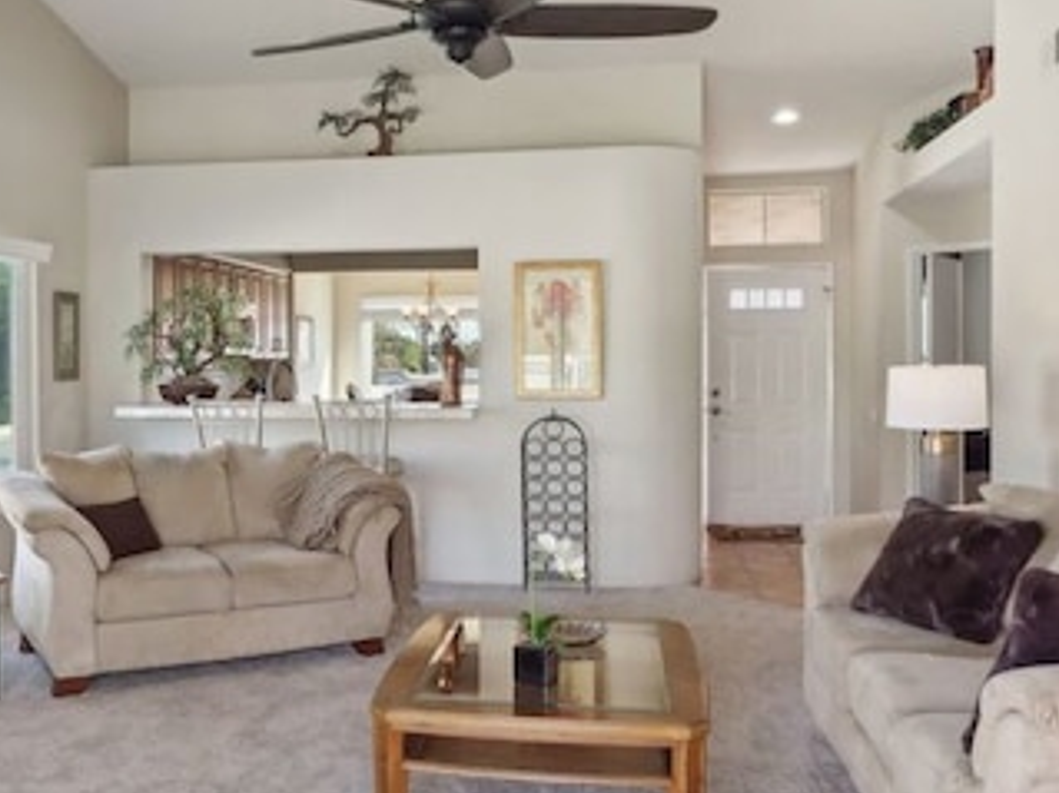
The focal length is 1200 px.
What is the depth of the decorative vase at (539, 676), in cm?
326.0
